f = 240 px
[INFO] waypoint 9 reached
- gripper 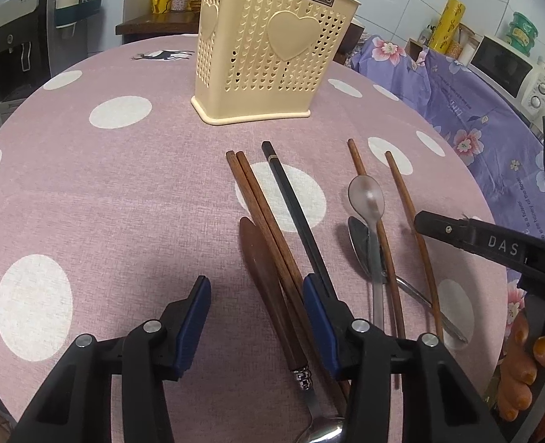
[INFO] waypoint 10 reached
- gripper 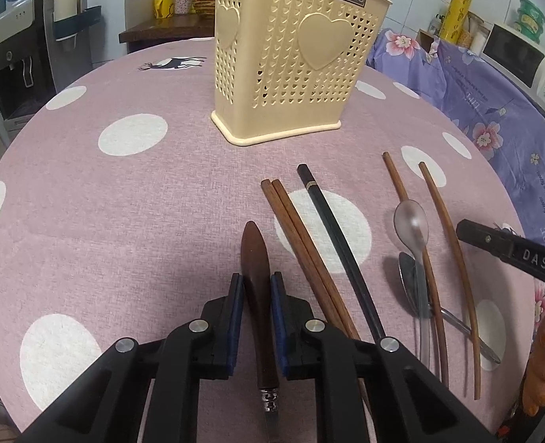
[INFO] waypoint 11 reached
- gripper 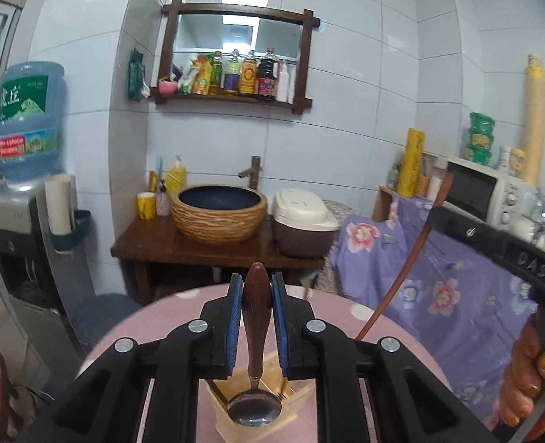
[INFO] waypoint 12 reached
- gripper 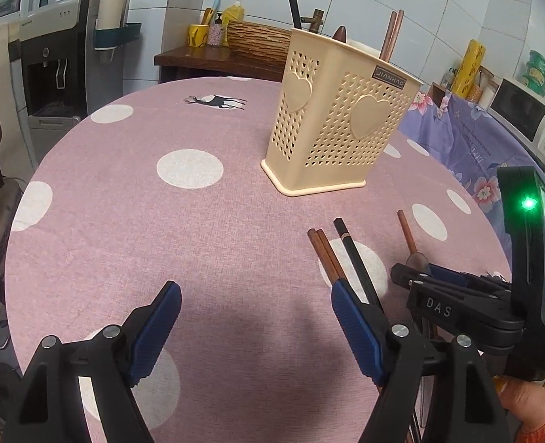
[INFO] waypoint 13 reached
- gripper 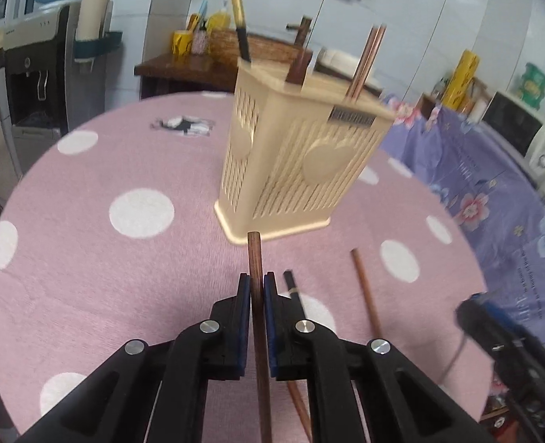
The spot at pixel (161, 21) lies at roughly 59.8 centimeters from the camera.
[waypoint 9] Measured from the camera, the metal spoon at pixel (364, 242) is 15.7 centimeters away.
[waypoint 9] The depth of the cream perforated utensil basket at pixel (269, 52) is 17.3 centimeters.
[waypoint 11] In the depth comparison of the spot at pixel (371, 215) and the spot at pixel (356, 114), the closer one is the spot at pixel (356, 114).
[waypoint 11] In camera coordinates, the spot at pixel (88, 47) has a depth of 49.2 centimeters.
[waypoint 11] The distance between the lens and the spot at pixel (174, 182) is 105.7 centimeters.
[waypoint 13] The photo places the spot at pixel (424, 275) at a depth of 28.7 centimeters.
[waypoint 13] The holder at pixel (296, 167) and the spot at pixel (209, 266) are 11.3 centimeters apart.
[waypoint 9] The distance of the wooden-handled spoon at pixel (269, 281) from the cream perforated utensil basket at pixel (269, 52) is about 18.4 centimeters.
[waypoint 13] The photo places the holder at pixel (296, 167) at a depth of 18.4 centimeters.
